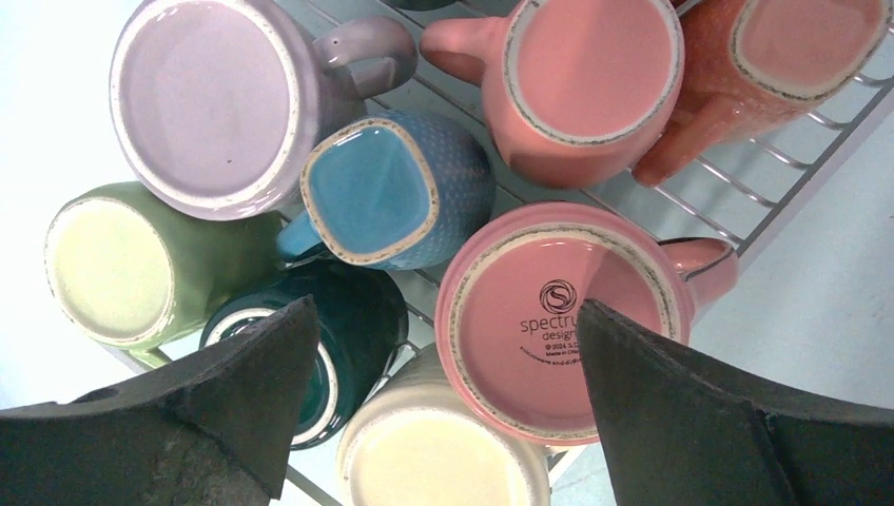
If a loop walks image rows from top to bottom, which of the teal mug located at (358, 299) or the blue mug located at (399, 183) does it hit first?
The blue mug
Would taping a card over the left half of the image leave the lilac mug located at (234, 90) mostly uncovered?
No
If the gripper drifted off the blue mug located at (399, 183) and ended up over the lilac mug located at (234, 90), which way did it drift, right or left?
Left
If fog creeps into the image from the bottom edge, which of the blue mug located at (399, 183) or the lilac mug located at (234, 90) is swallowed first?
The blue mug
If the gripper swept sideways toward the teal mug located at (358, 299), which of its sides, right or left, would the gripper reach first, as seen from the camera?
Right
